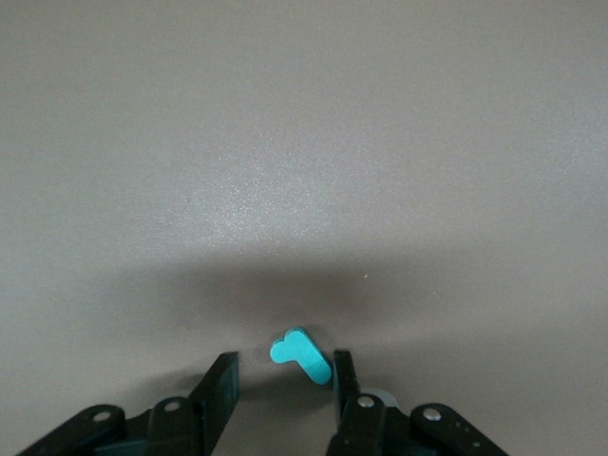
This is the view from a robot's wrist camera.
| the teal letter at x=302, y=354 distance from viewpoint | 14.9 cm. |
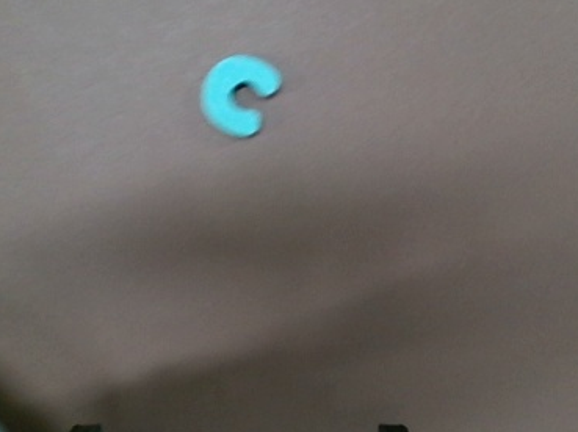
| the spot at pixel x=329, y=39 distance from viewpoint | 20.1 cm. |
